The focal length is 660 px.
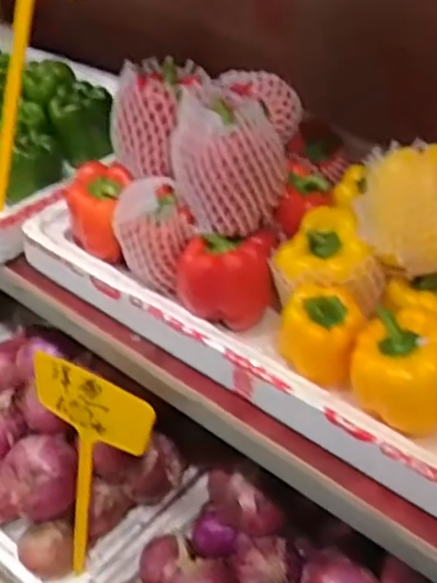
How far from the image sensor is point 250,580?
29.01 inches

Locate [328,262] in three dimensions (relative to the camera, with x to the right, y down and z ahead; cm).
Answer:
(10.0, -2.6, 60.1)

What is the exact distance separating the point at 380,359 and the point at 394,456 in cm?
7.9

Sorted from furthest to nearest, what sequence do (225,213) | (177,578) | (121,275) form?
(177,578) → (121,275) → (225,213)

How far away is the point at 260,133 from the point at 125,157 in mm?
158

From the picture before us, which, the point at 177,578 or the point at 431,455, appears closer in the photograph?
the point at 431,455

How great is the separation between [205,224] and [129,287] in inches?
4.17

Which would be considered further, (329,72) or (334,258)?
(329,72)

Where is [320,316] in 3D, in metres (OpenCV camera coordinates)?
(0.086, 0.022, 0.559)

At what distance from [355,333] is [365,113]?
1.197 ft

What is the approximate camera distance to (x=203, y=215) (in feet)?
1.965

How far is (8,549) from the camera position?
84.1 cm

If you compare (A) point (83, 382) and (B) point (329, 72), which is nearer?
(A) point (83, 382)

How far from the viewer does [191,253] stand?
61.7 centimetres

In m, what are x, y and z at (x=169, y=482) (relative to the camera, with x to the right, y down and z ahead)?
(-0.067, 0.261, 0.884)

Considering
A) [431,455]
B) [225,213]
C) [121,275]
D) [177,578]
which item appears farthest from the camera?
[177,578]

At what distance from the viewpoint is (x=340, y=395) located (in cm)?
57.2

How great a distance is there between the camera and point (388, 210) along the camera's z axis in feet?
1.895

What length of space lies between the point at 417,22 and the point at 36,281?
50.1 centimetres

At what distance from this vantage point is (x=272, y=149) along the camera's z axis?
1.876 ft

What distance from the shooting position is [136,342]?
2.170ft

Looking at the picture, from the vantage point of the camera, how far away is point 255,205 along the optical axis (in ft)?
1.943

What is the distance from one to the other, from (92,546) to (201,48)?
2.433ft
